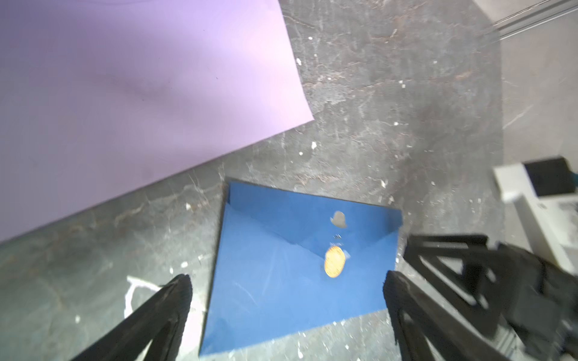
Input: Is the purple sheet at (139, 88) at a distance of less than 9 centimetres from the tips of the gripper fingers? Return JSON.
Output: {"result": false}
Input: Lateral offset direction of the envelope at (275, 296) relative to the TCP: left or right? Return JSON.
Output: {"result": "left"}
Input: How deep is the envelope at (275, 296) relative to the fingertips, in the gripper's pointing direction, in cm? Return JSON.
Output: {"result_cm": 4.0}
